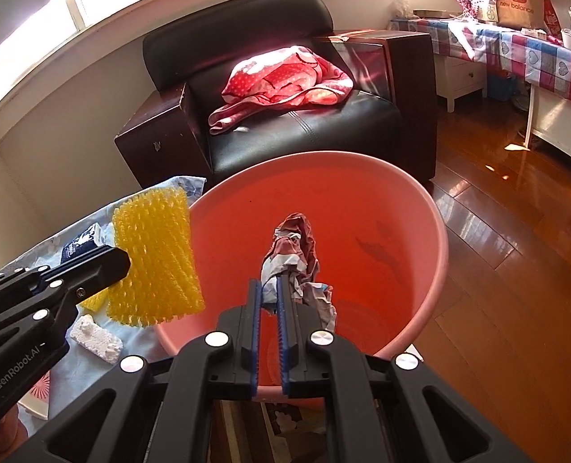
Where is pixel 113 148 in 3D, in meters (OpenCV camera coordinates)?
(-0.851, -0.406, 1.132)

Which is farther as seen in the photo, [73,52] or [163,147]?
[73,52]

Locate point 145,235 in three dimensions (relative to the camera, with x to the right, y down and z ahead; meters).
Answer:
(-0.081, 0.003, 0.146)

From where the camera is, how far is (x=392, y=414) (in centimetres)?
6.1

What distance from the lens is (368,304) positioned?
374 millimetres

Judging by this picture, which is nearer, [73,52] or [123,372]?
[123,372]

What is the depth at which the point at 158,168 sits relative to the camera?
60.1cm

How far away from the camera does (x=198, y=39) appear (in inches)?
33.55

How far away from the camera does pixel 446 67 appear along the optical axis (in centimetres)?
108.1

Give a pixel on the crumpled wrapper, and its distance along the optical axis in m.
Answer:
[295, 255], 0.137 m

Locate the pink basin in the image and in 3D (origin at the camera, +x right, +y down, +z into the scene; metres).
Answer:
(436, 233), at (0.098, 0.002, 0.160)

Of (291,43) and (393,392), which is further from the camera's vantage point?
(291,43)

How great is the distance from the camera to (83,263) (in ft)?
0.382

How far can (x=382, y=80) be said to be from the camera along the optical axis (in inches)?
26.93

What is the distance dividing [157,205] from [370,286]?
0.275 metres

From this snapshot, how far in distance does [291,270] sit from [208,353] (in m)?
0.065

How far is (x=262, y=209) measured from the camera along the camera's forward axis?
295mm

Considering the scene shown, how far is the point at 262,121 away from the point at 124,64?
0.775 metres

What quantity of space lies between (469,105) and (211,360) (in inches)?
72.04
